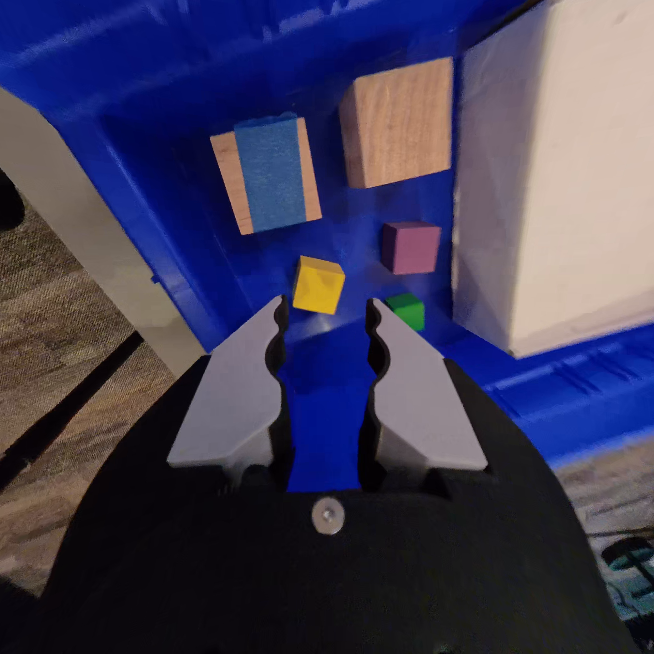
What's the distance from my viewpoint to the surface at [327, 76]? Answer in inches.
Around 5 in.
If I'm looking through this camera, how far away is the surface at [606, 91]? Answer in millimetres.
105 mm from the camera.
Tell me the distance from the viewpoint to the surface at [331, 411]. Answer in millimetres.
It's roughly 201 mm from the lens.
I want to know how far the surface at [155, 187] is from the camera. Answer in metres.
The depth is 0.12 m.
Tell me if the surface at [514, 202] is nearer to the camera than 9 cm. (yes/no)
No.
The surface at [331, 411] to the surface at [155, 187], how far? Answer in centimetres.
Just about 17 cm.
